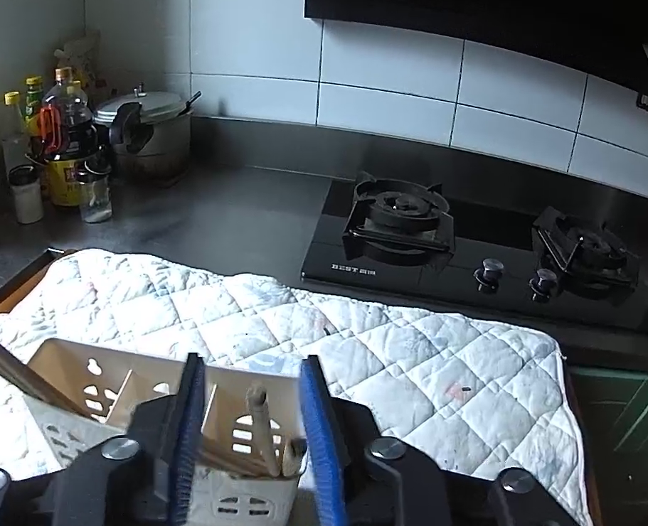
Prompt: Let me know the depth of the point at (536, 77). I need it in millimeters. Digits only.
Response: 879

Prompt: How far does the point at (102, 500) lie from the point of view of this shot? I need it in millimeters. Digits only.
Response: 61

Prompt: What's the camera depth reading for the point at (213, 23)? I need it in millimeters. Digits only.
Response: 920

Prompt: Camera-to-point at (243, 406) range? I need it in millimeters. Digits only.
Response: 282

Prompt: Report the depth value at the point at (122, 42). I need it in millimeters. Digits only.
Response: 956

Prompt: Please compute the straight-line distance between the point at (230, 126) and the point at (536, 77). I need it in millimeters. Digits only.
Response: 757

Prompt: Where along the depth axis is the point at (342, 88), counting from the camera? I need it in millimeters. Digits only.
Response: 970

